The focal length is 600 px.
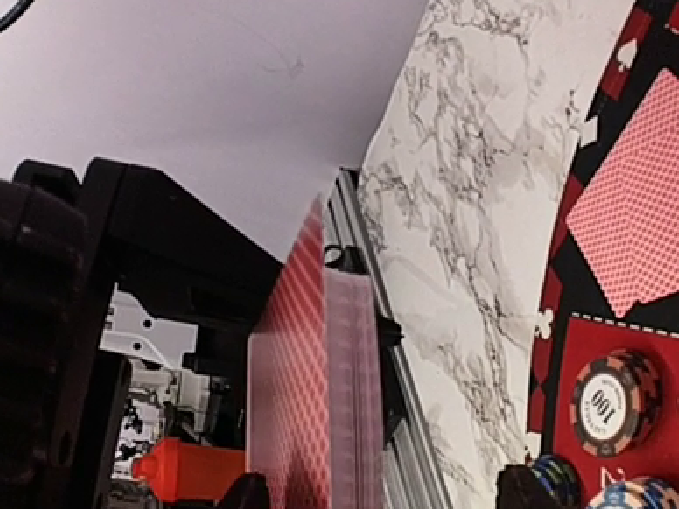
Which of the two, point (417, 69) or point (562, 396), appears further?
point (417, 69)

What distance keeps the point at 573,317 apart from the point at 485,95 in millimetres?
174

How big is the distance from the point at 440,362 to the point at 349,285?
288 millimetres

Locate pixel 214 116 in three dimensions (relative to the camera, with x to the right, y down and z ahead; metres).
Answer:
(-0.133, -0.143, 0.615)

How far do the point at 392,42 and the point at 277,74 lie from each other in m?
0.12

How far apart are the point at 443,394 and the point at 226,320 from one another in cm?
23.4

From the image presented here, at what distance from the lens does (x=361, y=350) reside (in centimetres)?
9.9

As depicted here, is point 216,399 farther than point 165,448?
Yes

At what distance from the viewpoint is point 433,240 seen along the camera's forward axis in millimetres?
419

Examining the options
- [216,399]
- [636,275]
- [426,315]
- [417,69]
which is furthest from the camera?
[216,399]

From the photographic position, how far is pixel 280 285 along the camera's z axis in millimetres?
140

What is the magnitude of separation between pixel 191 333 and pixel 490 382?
215 mm

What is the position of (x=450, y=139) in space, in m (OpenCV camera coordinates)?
(0.078, -0.081, 0.414)

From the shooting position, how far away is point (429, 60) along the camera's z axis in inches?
18.47

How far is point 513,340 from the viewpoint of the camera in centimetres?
30.7

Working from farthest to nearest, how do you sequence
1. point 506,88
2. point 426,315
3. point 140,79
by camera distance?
point 140,79, point 426,315, point 506,88

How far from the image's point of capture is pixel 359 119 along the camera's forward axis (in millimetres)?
638

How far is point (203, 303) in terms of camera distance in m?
0.17

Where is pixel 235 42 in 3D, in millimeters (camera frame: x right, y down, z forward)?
(-104, -205, 559)

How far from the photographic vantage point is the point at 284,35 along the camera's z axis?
55.9cm

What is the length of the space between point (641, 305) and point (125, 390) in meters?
0.19

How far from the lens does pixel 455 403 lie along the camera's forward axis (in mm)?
355

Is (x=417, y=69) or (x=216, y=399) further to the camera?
(x=216, y=399)
